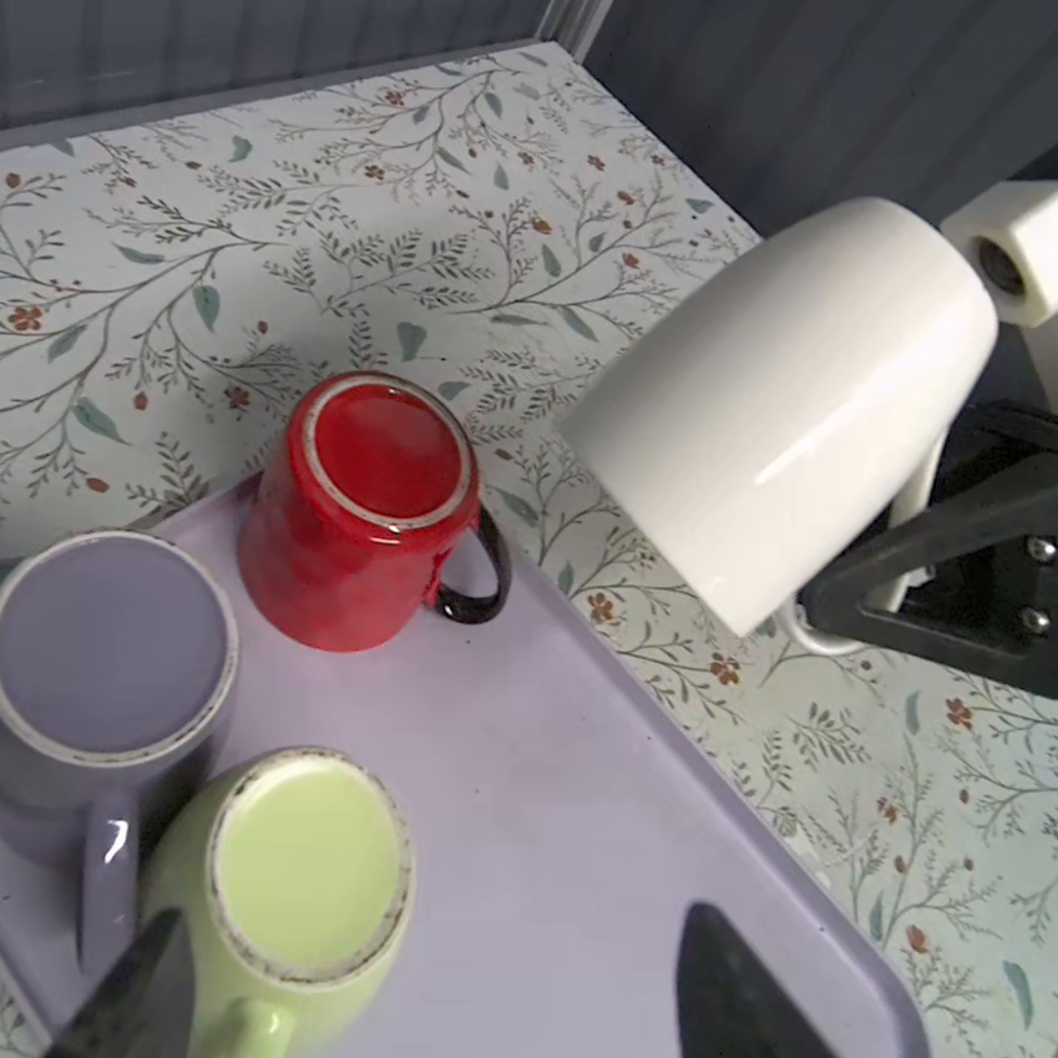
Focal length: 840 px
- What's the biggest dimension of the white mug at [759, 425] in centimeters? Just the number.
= 10.6
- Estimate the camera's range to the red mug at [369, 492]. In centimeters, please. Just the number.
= 32.2
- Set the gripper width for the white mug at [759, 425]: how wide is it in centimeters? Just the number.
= 7.3
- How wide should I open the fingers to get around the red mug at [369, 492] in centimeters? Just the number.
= 10.4
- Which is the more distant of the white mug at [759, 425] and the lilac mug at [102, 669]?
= lilac mug
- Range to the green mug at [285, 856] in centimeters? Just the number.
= 22.6
